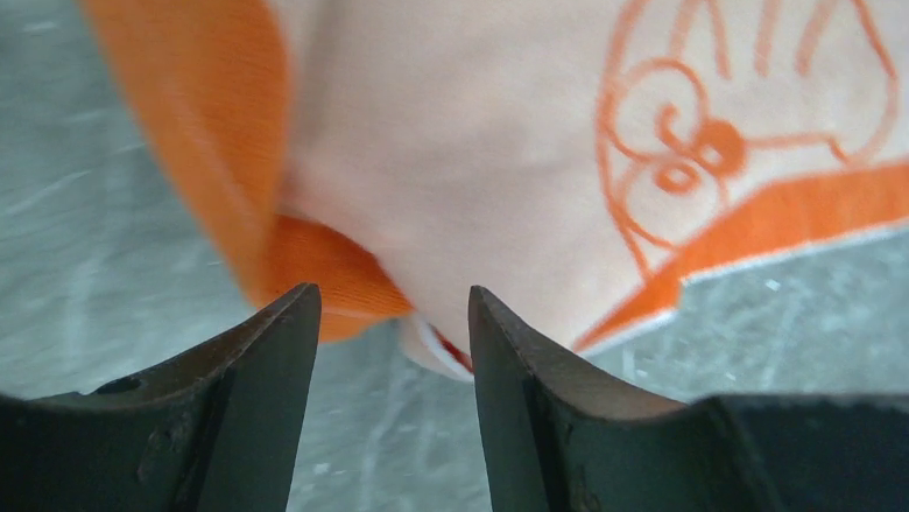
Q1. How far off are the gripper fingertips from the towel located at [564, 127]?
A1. 0.129 meters.

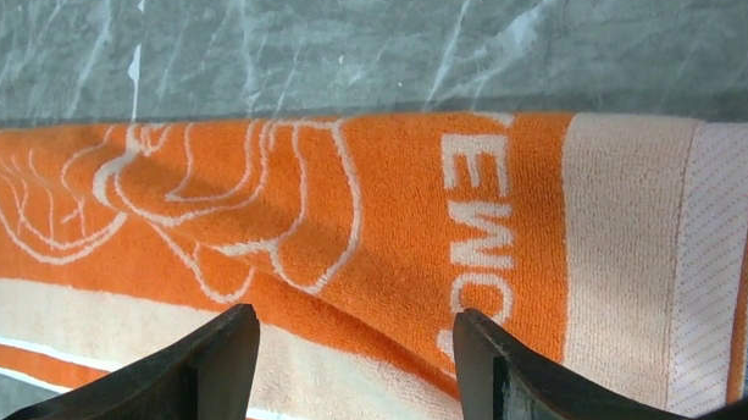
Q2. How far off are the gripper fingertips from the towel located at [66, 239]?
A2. 0.276 meters.

